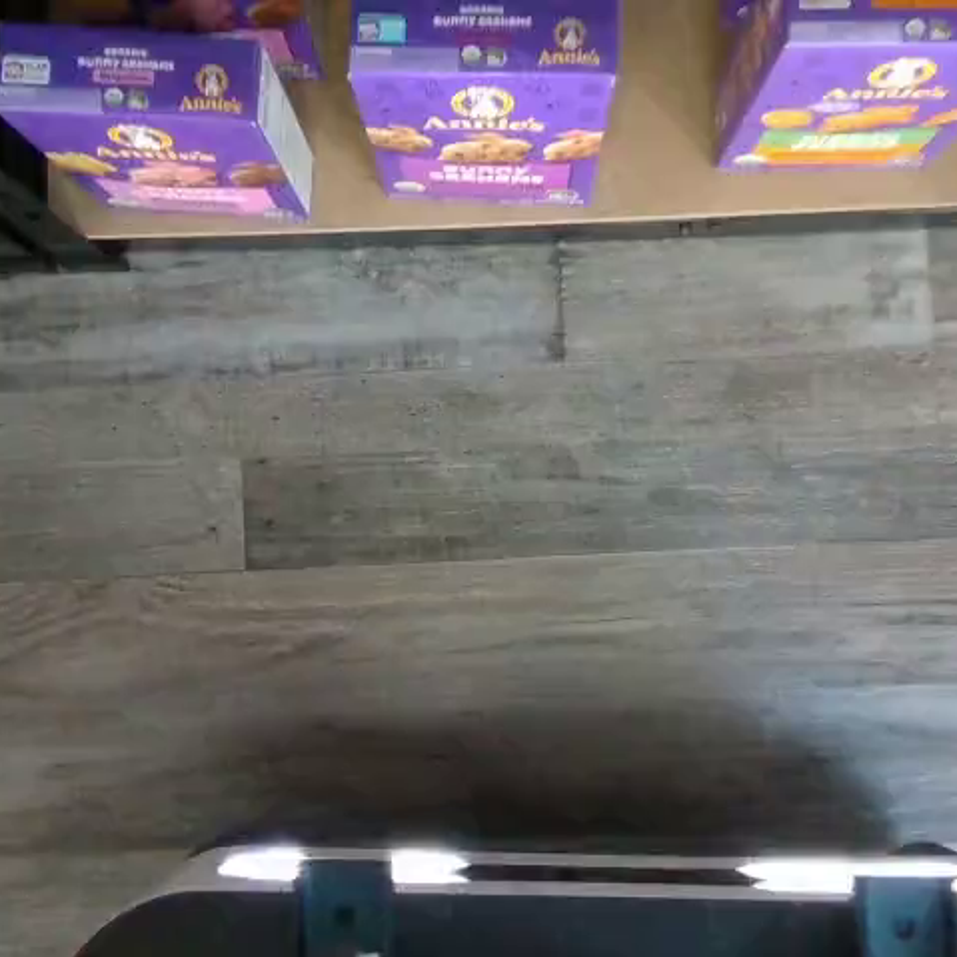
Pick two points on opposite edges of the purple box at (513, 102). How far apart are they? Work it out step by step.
Physical size ≈ 13.6 cm
Opposite edges: (358, 102), (610, 102)
Size in the image = 610 − 358 = 252 px
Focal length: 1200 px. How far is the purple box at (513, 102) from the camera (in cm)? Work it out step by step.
Depth = focal length × physical size / size in the image = 1200 × 13.6 / 252 = 64.8 cm
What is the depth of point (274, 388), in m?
0.888
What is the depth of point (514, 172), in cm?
75.2
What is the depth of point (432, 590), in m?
0.870
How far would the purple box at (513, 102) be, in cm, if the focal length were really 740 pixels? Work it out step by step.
Depth = focal length × physical size / size in the image = 740 × 13.6 / 252 = 39.9 cm
